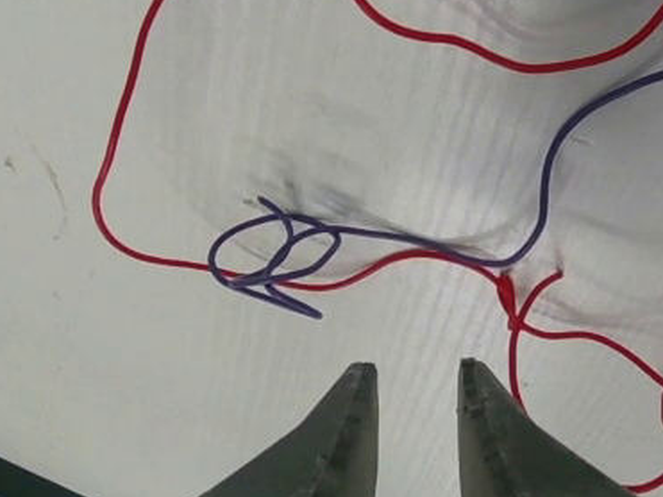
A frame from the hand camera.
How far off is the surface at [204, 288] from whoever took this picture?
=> Somewhere near 26.1 cm.
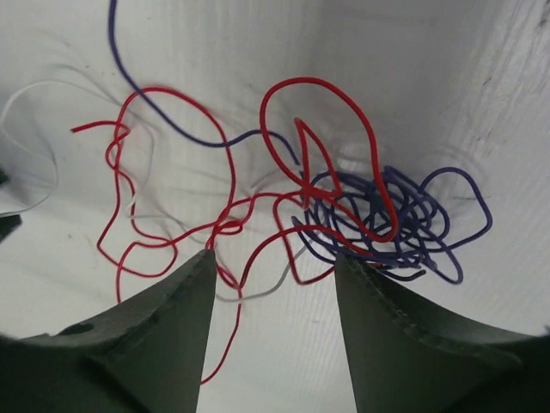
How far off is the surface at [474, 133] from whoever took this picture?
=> Somewhere near 13.0 cm.
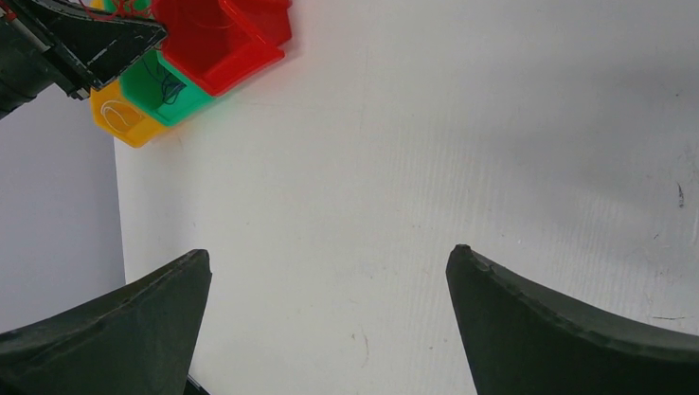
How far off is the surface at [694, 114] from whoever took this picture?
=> Somewhere near 21.3 cm.
